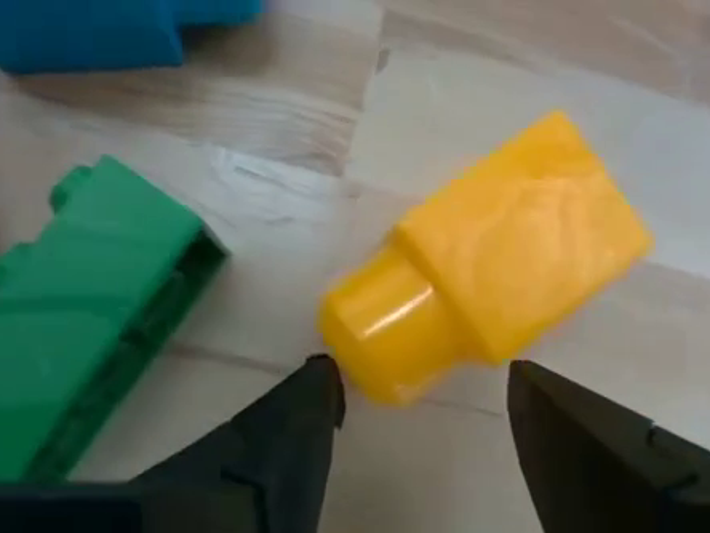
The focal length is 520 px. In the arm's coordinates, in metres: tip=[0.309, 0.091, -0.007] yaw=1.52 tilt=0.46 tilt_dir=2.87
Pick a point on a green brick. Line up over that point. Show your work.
Green brick: pixel (39, 352)
Spot straight below the gripper: (424, 378)
Gap right in the picture ≈ -0.065 m
Gap up in the picture ≈ 0.006 m
Picture right, in the arm's axes = (cos(yaw), sin(yaw)) = (cos(1.52), sin(1.52)) = (0.051, 0.999)
Picture up, in the arm's axes = (-sin(yaw), cos(yaw)) = (-0.999, 0.051)
Move = gap right × picture right + gap up × picture up = -0.065 × (0.051, 0.999) + 0.006 × (-0.999, 0.051) = (-0.009, -0.065) m
New position = tip + move = (0.309, 0.091) + (-0.009, -0.065) = (0.300, 0.026) m
Distance to move = √((-0.009)² + (-0.065)²) = 0.066 m
Lined up before moving (within 0.02 m)? 0.066 ≥ 0.02, so no
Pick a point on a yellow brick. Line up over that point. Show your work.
Yellow brick: pixel (486, 280)
Spot straight below the gripper: (424, 378)
Gap right in the picture ≈ 0.006 m
Gap up in the picture ≈ 0.018 m
Picture right, in the arm's axes = (cos(yaw), sin(yaw)) = (cos(1.52), sin(1.52)) = (0.051, 0.999)
Picture up, in the arm's axes = (-sin(yaw), cos(yaw)) = (-0.999, 0.051)
Move = gap right × picture right + gap up × picture up = 0.006 × (0.051, 0.999) + 0.018 × (-0.999, 0.051) = (-0.018, 0.007) m
New position = tip + move = (0.309, 0.091) + (-0.018, 0.007) = (0.291, 0.098) m
Distance to move = √((-0.018)² + 0.007²) = 0.019 m
Lined up before moving (within 0.02 m)? 0.019 < 0.02, so yes
